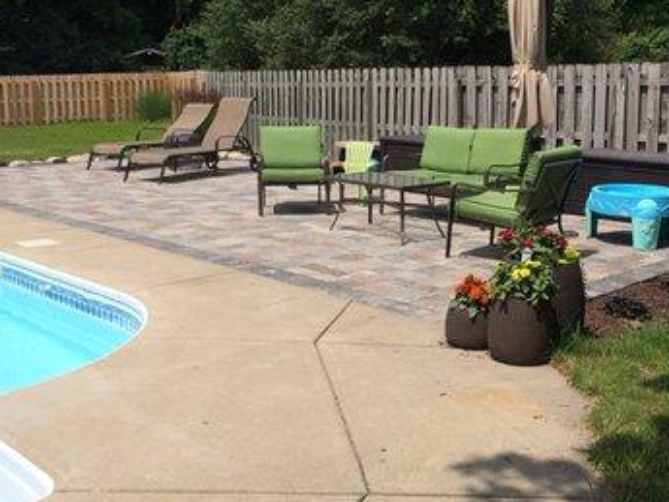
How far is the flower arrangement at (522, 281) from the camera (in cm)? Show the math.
Endpoints: (490, 282), (554, 282)
Real size ≈ 36.1 cm
Size in the image = 554 - 490 = 64 px
Focal length ≈ 880 px
Depth = focal length · real size / size in the image = 880 · 36.1 / 64 = 496.4 cm
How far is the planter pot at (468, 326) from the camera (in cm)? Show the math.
Endpoints: (466, 309), (466, 350)
Real size ≈ 23.7 cm
Size in the image = 350 - 309 = 41 px
Depth = focal length · real size / size in the image = 880 · 23.7 / 41 = 508.7 cm
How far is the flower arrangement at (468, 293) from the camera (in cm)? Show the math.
Endpoints: (485, 279), (469, 317)
Real size ≈ 24.0 cm
Size in the image = √((485 - 469)² + (317 - 279)²) = 41 px
Depth = focal length · real size / size in the image = 880 · 24.0 / 41 = 515.1 cm
